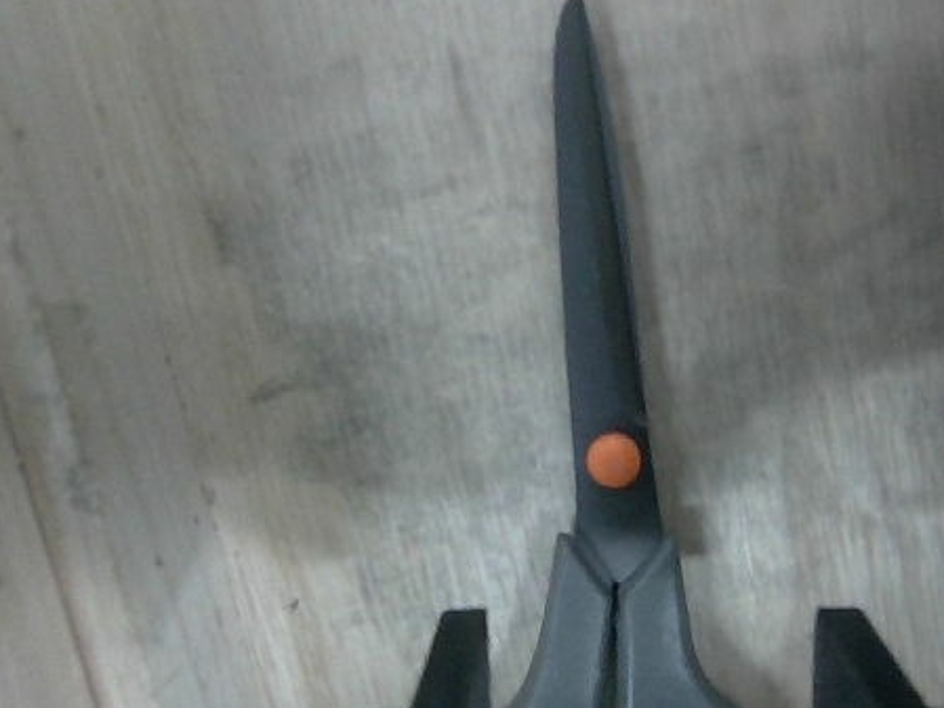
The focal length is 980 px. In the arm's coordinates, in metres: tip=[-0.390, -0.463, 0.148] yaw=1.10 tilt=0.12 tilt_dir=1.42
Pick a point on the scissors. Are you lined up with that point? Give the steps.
Scissors: at (608, 540)
Going straight down, the gripper lands at: (635, 598)
Gap right in the picture: about -0.005 m
Gap up in the picture: about 0.011 m
Picture right, in the arm's axes = (cos(yaw), sin(yaw)) = (cos(1.10), sin(1.10)) = (0.454, 0.891)
Picture up, in the arm's axes = (-sin(yaw), cos(yaw)) = (-0.891, 0.454)
Move = gap right * picture right + gap up * picture up = -0.005 * (0.454, 0.891) + 0.011 * (-0.891, 0.454) = (-0.012, 0.001) m
Target = tip + move = (-0.390, -0.463) + (-0.012, 0.001) = (-0.402, -0.462) m
Distance to move = sqrt((-0.012)^2 + 0.001^2) = 0.012 m
Lined up (within 0.02 m)? 0.012 < 0.02, so yes
